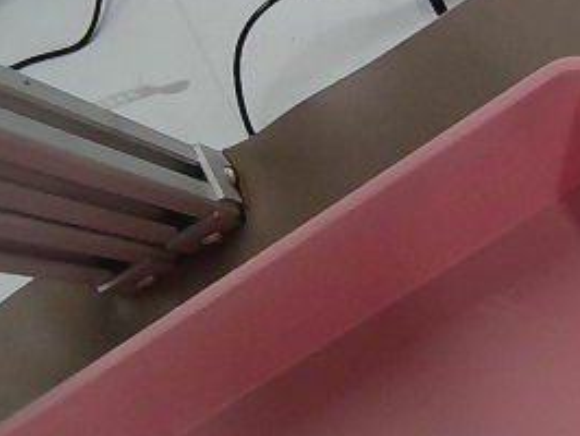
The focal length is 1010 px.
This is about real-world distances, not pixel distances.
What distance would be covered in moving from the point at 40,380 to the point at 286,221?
0.13 m

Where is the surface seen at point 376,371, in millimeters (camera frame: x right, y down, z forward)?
(32, 57, 382)

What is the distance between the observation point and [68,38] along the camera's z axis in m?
0.61

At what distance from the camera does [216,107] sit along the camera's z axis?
1.824ft

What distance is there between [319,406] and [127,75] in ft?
0.88

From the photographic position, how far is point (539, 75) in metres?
0.27

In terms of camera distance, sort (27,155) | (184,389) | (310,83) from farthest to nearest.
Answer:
1. (310,83)
2. (184,389)
3. (27,155)

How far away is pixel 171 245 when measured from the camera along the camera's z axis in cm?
40.0

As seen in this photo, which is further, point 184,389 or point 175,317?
point 184,389

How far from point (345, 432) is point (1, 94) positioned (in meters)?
0.18

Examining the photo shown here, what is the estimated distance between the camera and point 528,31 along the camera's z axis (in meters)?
0.38

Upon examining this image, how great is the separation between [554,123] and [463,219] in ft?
0.18

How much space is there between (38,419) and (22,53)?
1.129 ft

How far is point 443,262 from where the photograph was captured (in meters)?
0.37

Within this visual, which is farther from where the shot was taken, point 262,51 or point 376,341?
point 262,51

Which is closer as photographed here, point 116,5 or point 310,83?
point 310,83

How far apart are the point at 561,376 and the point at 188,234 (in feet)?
0.49

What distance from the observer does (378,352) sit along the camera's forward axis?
1.258ft

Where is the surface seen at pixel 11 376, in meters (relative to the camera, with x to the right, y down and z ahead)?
(-0.117, 0.066, 0.448)

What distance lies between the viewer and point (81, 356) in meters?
0.43

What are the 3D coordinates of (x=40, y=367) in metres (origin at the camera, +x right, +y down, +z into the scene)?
(-0.104, 0.062, 0.443)

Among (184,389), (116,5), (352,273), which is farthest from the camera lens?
(116,5)

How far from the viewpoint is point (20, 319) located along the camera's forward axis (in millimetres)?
449
